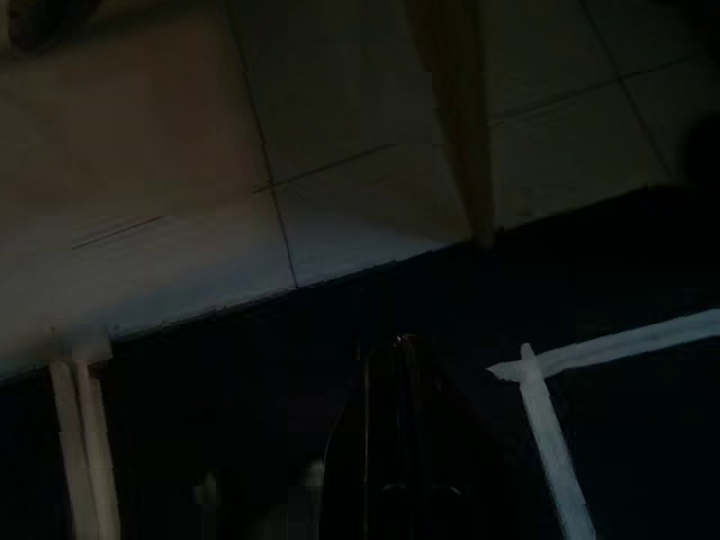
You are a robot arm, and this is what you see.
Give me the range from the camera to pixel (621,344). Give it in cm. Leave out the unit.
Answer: 41.1
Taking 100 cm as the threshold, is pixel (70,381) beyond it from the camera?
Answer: nope
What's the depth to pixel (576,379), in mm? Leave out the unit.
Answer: 410
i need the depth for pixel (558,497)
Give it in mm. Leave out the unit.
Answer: 398
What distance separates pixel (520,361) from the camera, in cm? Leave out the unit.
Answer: 42.0
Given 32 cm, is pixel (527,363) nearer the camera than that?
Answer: nope
